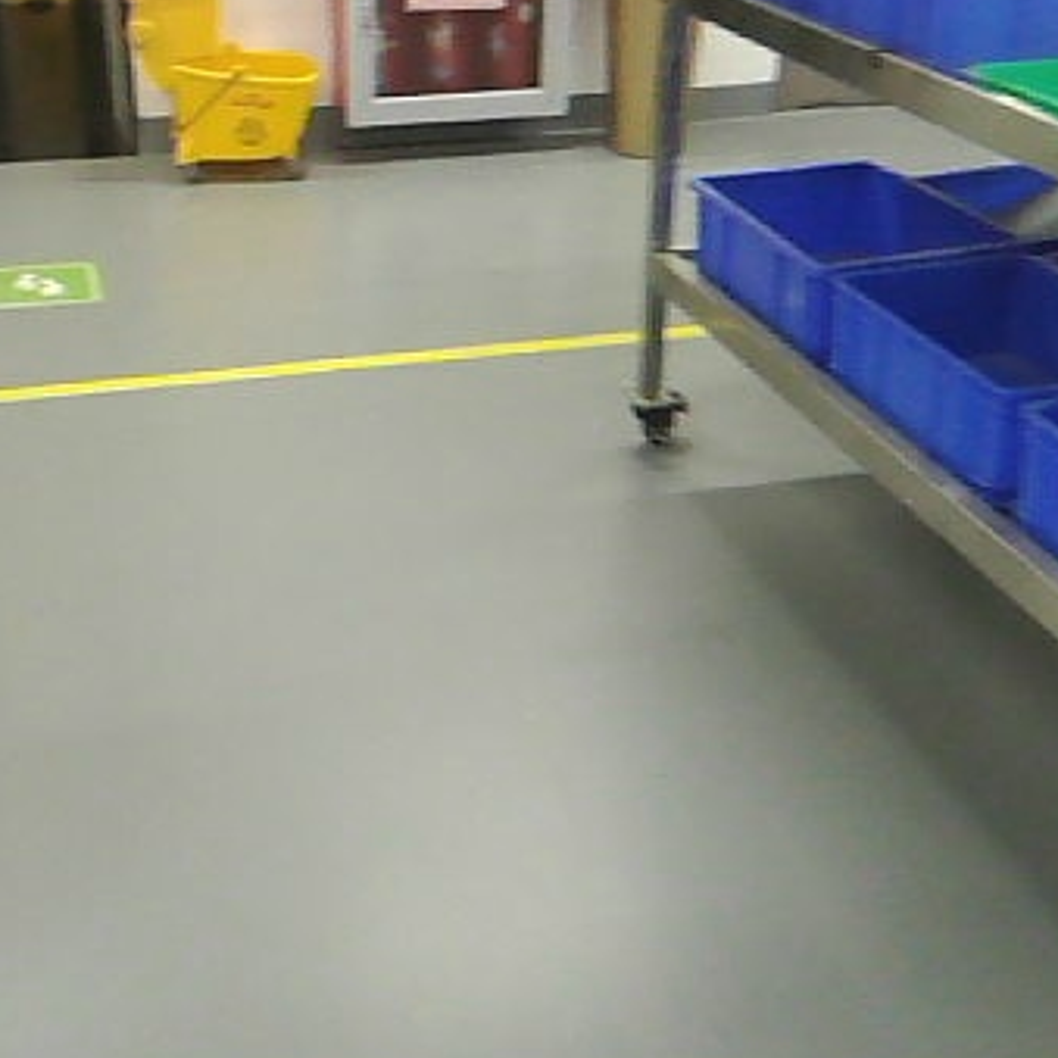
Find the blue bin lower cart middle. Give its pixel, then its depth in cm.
(981, 338), 228.0 cm
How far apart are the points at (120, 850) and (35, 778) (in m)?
0.192
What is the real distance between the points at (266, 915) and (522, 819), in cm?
35.4
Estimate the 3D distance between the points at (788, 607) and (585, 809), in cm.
64.9
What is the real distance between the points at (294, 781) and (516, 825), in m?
0.300
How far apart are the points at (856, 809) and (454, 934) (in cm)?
58.4
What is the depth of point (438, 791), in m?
1.999
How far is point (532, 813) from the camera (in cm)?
196.8
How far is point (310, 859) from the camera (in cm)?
187.5
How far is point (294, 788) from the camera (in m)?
2.032
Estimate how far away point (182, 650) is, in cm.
231.1
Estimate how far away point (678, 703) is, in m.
2.184
